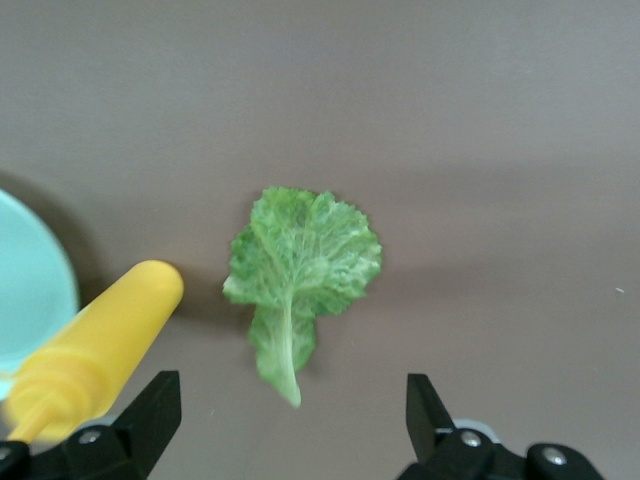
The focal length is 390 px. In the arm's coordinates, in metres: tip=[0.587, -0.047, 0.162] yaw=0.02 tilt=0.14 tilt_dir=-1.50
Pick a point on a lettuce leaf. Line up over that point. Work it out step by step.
Lettuce leaf: pixel (307, 252)
Where the gripper would land: (305, 272)
Offset right in the image ≈ 0.002 m
Offset up in the image ≈ 0.015 m
Image right, in the arm's axes = (cos(yaw), sin(yaw)) = (cos(0.02), sin(0.02)) = (1.000, 0.020)
Image up, in the arm's axes = (-sin(yaw), cos(yaw)) = (-0.020, 1.000)
Move = offset right * image right + offset up * image up = 0.002 * (1.000, 0.020) + 0.015 * (-0.020, 1.000) = (0.002, 0.015) m
Goal = tip + move = (0.587, -0.047) + (0.002, 0.015) = (0.589, -0.032) m
Length of the move = sqrt(0.002^2 + 0.015^2) = 0.015 m
Lined up to begin with (within 0.02 m)? 0.015 < 0.02, so yes
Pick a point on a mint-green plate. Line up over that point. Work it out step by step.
Mint-green plate: pixel (38, 287)
Where the gripper would land: (305, 272)
Offset right in the image ≈ -0.219 m
Offset up in the image ≈ -0.014 m
Image right, in the arm's axes = (cos(yaw), sin(yaw)) = (cos(0.02), sin(0.02)) = (1.000, 0.020)
Image up, in the arm's axes = (-sin(yaw), cos(yaw)) = (-0.020, 1.000)
Move = offset right * image right + offset up * image up = -0.219 * (1.000, 0.020) + (-0.014) * (-0.020, 1.000) = (-0.219, -0.018) m
Goal = tip + move = (0.587, -0.047) + (-0.219, -0.018) = (0.368, -0.065) m
Length of the move = sqrt((-0.219)^2 + (-0.018)^2) = 0.220 m
Lined up to begin with (within 0.02 m)? 0.220 >= 0.02, so no
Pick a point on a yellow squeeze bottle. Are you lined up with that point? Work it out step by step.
Yellow squeeze bottle: pixel (70, 382)
Where the gripper would land: (305, 272)
Offset right in the image ≈ -0.108 m
Offset up in the image ≈ -0.010 m
Image right, in the arm's axes = (cos(yaw), sin(yaw)) = (cos(0.02), sin(0.02)) = (1.000, 0.020)
Image up, in the arm's axes = (-sin(yaw), cos(yaw)) = (-0.020, 1.000)
Move = offset right * image right + offset up * image up = -0.108 * (1.000, 0.020) + (-0.010) * (-0.020, 1.000) = (-0.108, -0.012) m
Goal = tip + move = (0.587, -0.047) + (-0.108, -0.012) = (0.479, -0.059) m
Length of the move = sqrt((-0.108)^2 + (-0.012)^2) = 0.109 m
Lined up (within 0.02 m)? 0.109 >= 0.02, so no
